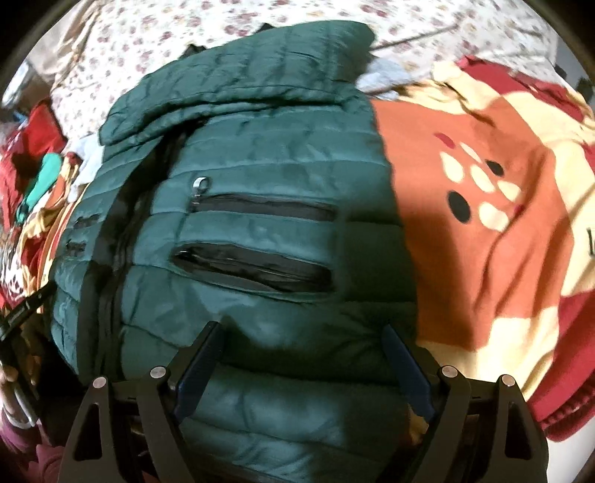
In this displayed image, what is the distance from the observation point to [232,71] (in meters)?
0.188

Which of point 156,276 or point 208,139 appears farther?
point 208,139

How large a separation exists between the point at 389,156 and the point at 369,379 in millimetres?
174

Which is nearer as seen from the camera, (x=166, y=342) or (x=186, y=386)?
(x=186, y=386)

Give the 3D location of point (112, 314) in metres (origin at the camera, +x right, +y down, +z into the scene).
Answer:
(-0.150, 0.042, 0.135)

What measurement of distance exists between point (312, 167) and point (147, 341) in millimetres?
164

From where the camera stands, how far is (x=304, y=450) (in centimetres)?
9.3

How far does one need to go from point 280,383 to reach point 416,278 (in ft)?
0.342

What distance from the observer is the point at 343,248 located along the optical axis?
0.127 meters

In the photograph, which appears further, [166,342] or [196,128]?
[196,128]

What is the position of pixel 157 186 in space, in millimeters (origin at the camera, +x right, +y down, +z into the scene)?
(-133, -72, 176)

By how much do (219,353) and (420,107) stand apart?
14.23 inches

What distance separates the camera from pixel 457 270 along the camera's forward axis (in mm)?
134

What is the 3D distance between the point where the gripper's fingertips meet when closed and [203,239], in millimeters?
84

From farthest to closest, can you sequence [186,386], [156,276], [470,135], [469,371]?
[470,135] → [156,276] → [469,371] → [186,386]

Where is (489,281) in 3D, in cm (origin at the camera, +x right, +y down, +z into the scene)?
(13.4, 1.3, 12.0)

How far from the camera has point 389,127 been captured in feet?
0.648

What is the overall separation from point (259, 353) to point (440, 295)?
118 mm

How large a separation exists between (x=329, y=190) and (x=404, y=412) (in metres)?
0.139

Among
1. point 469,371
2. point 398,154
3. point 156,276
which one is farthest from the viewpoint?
point 398,154

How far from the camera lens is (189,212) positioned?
0.508 ft

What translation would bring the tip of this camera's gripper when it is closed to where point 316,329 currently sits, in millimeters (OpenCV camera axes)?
(7, -3, -16)

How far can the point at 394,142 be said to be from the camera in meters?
0.184

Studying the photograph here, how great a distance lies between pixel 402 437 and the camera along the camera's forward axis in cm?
8.8

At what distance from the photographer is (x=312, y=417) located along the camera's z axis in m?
0.097

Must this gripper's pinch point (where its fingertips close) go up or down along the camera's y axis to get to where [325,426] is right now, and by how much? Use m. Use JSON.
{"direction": "down", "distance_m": 0.046}

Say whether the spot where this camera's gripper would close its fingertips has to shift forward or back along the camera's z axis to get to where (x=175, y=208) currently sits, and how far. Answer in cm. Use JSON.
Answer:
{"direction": "forward", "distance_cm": 3.0}
